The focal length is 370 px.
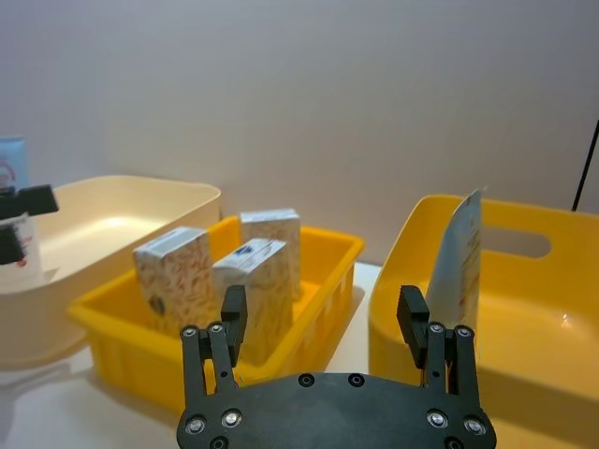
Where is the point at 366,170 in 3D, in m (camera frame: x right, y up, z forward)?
(0.085, 0.070, 0.478)

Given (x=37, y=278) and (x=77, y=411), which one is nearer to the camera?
(x=77, y=411)

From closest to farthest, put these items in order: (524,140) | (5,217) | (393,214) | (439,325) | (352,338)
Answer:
(439,325) → (5,217) → (352,338) → (524,140) → (393,214)

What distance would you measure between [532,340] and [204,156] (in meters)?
0.484

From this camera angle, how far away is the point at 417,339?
0.147 metres

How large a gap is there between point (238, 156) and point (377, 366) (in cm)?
40.9

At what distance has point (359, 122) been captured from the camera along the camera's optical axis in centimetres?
46.0

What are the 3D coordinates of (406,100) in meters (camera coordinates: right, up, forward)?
(0.125, 0.146, 0.433)

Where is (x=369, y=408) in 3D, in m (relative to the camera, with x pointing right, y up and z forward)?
(0.021, -0.056, 0.111)

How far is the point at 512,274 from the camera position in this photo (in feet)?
1.364

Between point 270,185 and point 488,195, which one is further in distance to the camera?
point 270,185

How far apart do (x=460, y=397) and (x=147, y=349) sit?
0.193 meters

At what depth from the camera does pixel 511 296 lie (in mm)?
421

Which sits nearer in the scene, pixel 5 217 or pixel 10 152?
pixel 5 217

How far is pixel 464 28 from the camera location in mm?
389

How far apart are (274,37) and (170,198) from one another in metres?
0.299

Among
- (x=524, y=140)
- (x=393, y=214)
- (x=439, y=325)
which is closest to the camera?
(x=439, y=325)

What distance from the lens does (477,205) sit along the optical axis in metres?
0.211

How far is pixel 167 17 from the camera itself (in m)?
0.509

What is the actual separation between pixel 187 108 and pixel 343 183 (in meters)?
0.261

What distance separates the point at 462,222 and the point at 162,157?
519mm

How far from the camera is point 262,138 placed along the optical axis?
0.518 metres

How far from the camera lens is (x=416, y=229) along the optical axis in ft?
1.333
